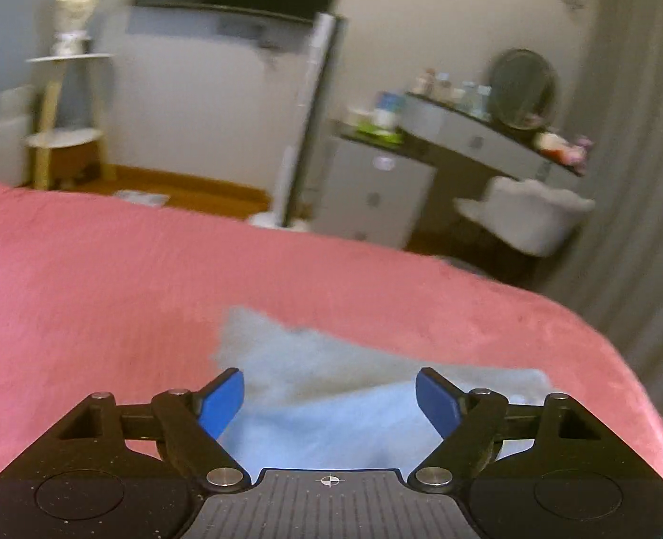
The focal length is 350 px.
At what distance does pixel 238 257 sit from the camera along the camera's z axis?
0.419 meters

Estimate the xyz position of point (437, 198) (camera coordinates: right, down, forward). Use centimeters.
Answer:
(44.2, -30.3, 143.2)

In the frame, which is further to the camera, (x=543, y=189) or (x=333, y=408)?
(x=543, y=189)

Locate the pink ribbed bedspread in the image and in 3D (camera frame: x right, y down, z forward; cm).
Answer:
(90,283), at (-25.2, 1.1, 31.1)

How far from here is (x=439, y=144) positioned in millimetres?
1302

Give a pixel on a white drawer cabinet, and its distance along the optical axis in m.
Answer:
[375, 188], 1.358 m

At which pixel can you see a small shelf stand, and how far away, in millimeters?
(67, 139), 1277 millimeters

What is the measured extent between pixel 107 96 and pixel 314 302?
1.809 metres

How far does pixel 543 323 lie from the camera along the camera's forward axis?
50.2 centimetres

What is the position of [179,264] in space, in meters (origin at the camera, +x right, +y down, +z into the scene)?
(-0.171, -0.007, 0.377)

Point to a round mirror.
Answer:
[524,88]

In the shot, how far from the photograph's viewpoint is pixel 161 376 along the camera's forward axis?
10.22 inches

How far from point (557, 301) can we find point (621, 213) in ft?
1.620

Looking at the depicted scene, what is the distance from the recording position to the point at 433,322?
1.394 feet

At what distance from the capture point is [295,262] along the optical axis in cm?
44.5

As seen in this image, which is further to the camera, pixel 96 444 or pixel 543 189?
pixel 543 189

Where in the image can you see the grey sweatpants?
(327,378)

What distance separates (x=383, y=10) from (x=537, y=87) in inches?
32.70

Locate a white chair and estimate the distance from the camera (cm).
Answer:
[531, 211], 115.7 cm

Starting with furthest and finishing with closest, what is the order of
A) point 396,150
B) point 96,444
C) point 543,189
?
point 396,150
point 543,189
point 96,444

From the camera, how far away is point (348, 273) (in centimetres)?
45.9

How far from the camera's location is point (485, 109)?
4.666 ft

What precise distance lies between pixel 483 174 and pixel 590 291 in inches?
26.10
